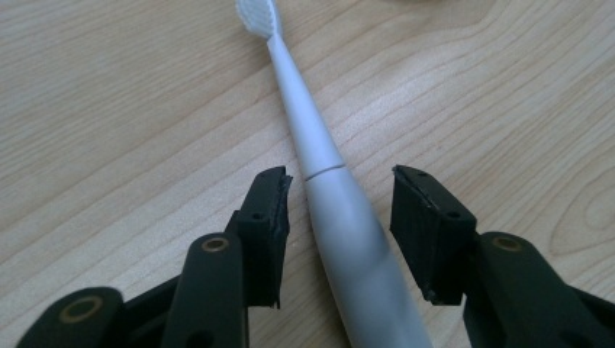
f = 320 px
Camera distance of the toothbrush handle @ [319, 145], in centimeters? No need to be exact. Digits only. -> 10
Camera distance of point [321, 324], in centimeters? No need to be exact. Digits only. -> 12
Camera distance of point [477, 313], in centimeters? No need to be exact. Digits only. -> 7
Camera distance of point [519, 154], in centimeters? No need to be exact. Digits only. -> 13
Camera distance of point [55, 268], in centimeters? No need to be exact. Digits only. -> 12
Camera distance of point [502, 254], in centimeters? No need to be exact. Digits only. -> 6
